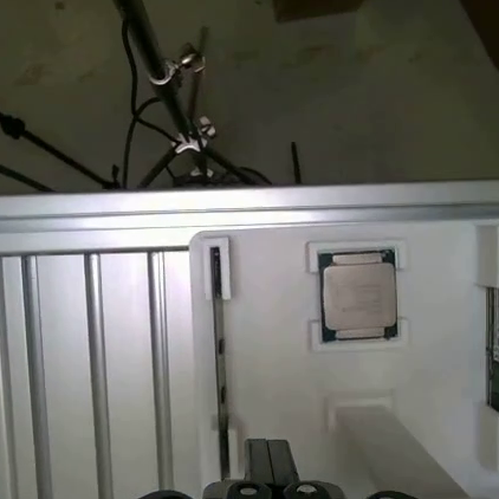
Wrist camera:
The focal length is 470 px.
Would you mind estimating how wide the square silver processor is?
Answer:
4.2 centimetres.
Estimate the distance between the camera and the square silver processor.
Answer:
26.7 centimetres.
